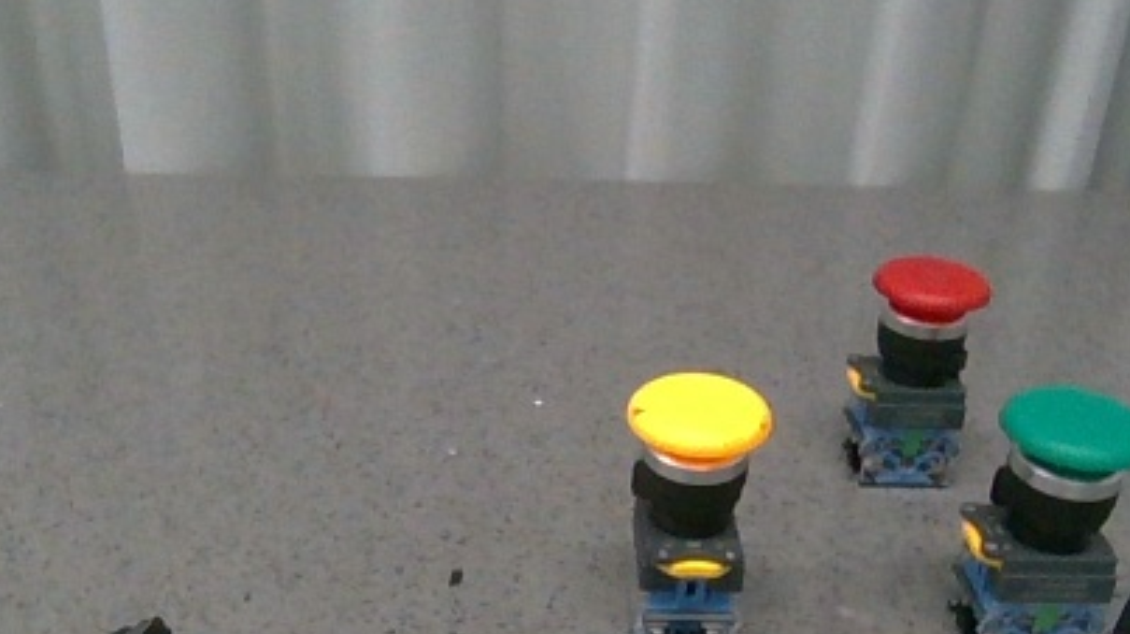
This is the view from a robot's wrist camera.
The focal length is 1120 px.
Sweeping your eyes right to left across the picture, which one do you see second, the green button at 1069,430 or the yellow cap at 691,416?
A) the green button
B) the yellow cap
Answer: B
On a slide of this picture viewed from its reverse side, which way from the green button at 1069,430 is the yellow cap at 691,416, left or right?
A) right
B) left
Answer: A
